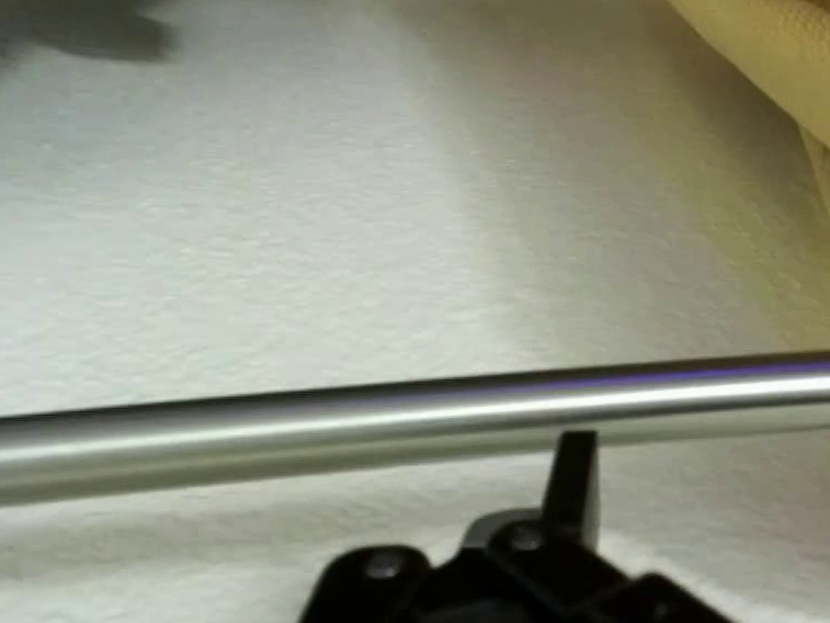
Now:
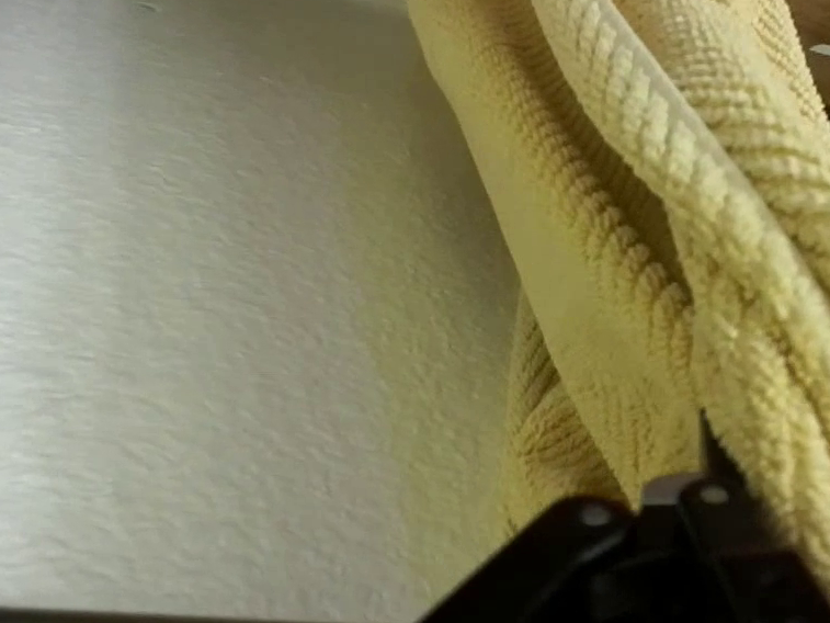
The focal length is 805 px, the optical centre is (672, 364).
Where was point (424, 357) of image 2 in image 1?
[751, 233]
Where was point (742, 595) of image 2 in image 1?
on the gripper
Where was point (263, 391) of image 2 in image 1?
[651, 283]
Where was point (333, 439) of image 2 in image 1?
[715, 306]
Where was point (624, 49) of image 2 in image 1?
out of view
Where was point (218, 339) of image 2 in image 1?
[604, 255]
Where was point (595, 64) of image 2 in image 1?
out of view
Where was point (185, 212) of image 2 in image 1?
[534, 173]
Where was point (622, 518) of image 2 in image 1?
on the gripper
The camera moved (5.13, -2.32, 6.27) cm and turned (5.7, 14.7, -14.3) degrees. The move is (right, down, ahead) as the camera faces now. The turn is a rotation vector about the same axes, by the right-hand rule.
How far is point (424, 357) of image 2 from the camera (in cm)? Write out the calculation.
Match in image 1: (751, 233)
Lens distortion: small
Corrected for the turn = (751, 233) rotated by (-5.7, -14.7, 14.3) degrees = (565, 311)
Parallax in x = 565 - 424 = 141 px
Pixels from centre = 565 - 672 = -107 px
Depth = (focal length * move right - pixels from centre * move ahead) / parallax = (805 * 5.13 - (-107) * 6.27) / 141 = (4129.65 - (-670.89)) / 141 = 4800.54 / 141 = 34.0 cm
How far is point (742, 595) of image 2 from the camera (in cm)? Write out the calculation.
Match in image 1: it moves with the camera, so can't triangulate
Depth by eye ≈ 9.5 cm
